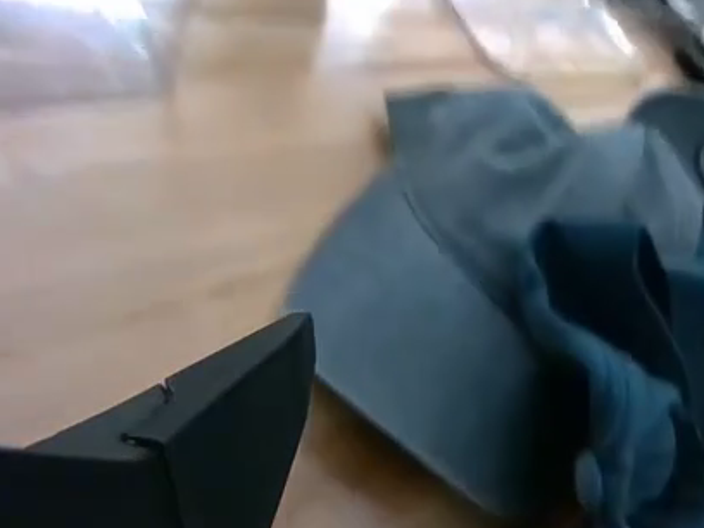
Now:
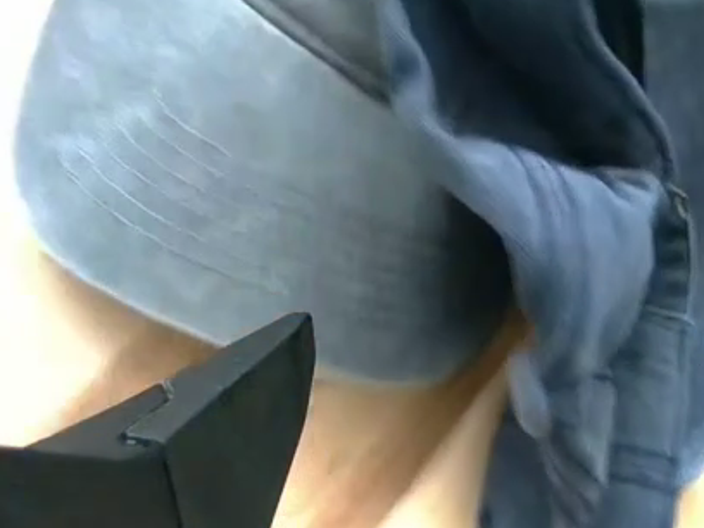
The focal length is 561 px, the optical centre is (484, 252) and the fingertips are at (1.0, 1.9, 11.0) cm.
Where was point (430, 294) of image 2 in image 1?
[516, 452]
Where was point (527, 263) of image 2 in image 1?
[596, 387]
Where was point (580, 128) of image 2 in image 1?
[632, 346]
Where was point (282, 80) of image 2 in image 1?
[450, 290]
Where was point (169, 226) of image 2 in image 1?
[370, 352]
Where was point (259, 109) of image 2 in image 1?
[434, 303]
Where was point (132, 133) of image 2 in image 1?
[357, 301]
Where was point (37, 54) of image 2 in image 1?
[309, 255]
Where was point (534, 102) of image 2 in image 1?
[601, 327]
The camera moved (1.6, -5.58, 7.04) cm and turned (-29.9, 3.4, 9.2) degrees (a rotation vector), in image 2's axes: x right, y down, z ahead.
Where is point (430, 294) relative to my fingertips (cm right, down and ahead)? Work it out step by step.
Match in image 1: (516, 452)
Lens distortion: small
With the camera's turn undone = (516, 452) rotated by (29.9, -3.4, -9.2) degrees = (488, 147)
Disparity in y = 147 - 294 = -147 px
Pixels from centre = 147 - 252 = -105 px
Depth = (focal length * move down - pixels from centre * move ahead) / disparity = (561 * (-5.58) - (-105) * 7.04) / (-147) = (-3130.38 - (-739.2)) / (-147) = -2391.18 / (-147) = 16.3 cm
Right of the camera = (x - centre x) * depth / focal length = (430 - 484) * 16.3 / 561 = -1.6 cm
Down from the camera = (y - centre y) * depth / focal length = (294 - 252) * 16.3 / 561 = 1.2 cm
Offset = (right, down, depth) - fingertips = (-1.6, 1.2, 16.3) - (1.0, 1.9, 11.0) = (-2.6, -0.7, 5.3) cm
Is that point where the fingertips would close? no
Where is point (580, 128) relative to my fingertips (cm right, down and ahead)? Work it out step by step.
Match in image 1: (632, 346)
Lens distortion: small
With the camera's turn undone = (632, 346) rotated by (29.9, -3.4, -9.2) degrees = (593, 21)
Disparity in y = 21 - 128 = -107 px
Pixels from centre = 21 - 252 = -231 px
Depth = (focal length * move down - pixels from centre * move ahead) / disparity = (561 * (-5.58) - (-231) * 7.04) / (-107) = (-3130.38 - (-1626.24)) / (-107) = -1504.14 / (-107) = 14.1 cm
Right of the camera = (x - centre x) * depth / focal length = (580 - 484) * 14.1 / 561 = 2.4 cm
Down from the camera = (y - centre y) * depth / focal length = (128 - 252) * 14.1 / 561 = -3.1 cm
Offset = (right, down, depth) - fingertips = (2.4, -3.1, 14.1) - (1.0, 1.9, 11.0) = (1.4, -5.0, 3.1) cm
Is that point where the fingertips would close? no
